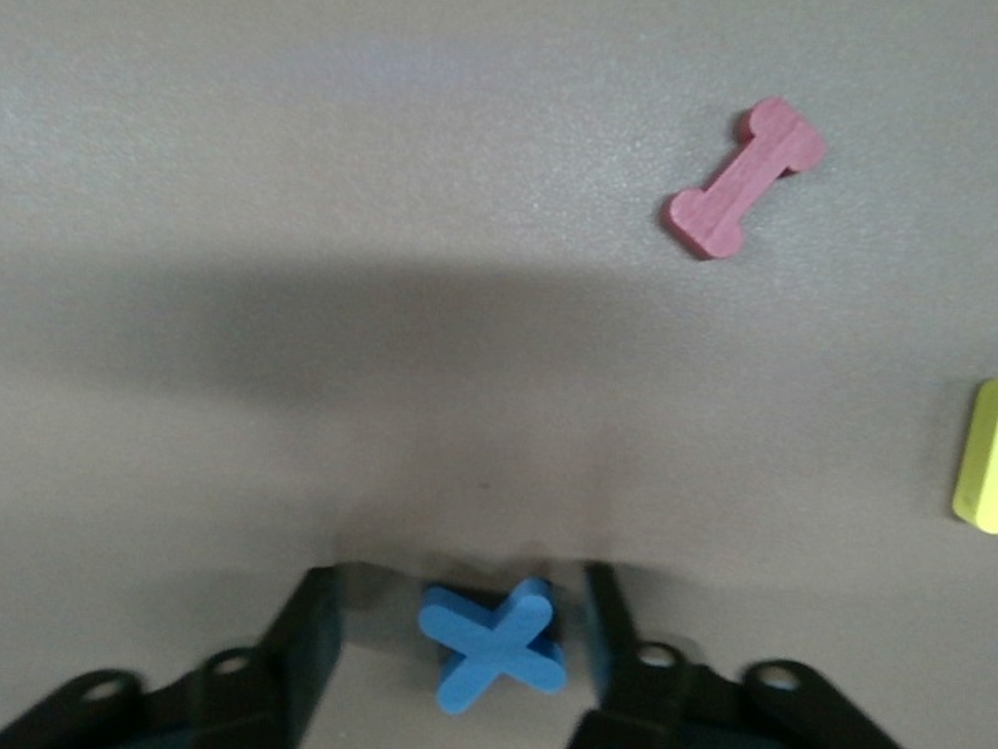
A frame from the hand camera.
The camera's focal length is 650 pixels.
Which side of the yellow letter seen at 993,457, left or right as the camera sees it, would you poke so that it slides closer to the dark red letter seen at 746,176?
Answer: Right.
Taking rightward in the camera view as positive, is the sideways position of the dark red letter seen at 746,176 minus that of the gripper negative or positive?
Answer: Positive.
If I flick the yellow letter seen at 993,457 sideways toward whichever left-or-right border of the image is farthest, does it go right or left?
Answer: Left.
